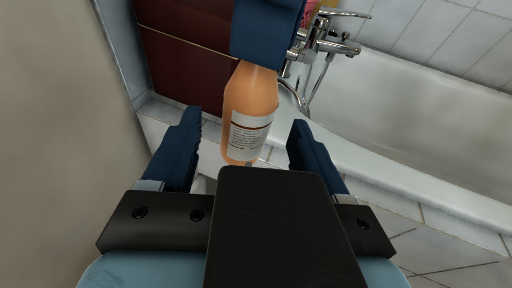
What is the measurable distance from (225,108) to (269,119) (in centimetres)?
3.2

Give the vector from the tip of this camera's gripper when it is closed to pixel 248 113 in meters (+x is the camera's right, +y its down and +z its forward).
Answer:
(0.002, -0.007, -0.028)

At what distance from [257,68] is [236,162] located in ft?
0.29

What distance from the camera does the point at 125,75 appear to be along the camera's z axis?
34.6 cm

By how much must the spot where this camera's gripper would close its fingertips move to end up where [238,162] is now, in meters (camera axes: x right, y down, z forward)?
(-0.008, 0.030, 0.019)

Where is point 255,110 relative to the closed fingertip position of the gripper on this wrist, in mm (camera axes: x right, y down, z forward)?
(7, -9, -29)

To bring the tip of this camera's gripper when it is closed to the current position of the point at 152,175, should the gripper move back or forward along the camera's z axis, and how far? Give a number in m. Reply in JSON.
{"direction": "back", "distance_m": 0.071}

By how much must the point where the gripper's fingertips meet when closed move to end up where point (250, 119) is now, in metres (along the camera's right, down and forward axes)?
(0.003, -0.003, -0.024)

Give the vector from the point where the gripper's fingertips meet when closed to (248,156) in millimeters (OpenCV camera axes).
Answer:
(1, 24, 12)

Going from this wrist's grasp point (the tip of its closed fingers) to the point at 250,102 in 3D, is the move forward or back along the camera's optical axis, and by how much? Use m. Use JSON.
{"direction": "back", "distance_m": 0.032}

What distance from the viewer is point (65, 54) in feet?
0.83

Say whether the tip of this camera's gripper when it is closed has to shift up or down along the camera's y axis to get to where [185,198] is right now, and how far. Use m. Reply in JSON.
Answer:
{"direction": "down", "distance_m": 0.032}

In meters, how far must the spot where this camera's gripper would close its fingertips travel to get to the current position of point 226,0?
0.27

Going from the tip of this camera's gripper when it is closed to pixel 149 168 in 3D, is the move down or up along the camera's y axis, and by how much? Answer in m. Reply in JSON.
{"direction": "down", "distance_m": 0.024}

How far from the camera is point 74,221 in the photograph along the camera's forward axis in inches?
14.42

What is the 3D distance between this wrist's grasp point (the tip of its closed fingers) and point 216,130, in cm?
26.1

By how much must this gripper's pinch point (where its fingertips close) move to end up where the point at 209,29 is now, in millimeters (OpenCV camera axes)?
(-59, -149, 122)

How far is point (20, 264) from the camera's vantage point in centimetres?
30.0

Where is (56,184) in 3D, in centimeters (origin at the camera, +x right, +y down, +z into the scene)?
(-31.1, 6.3, 30.7)

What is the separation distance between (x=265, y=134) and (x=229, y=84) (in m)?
0.05
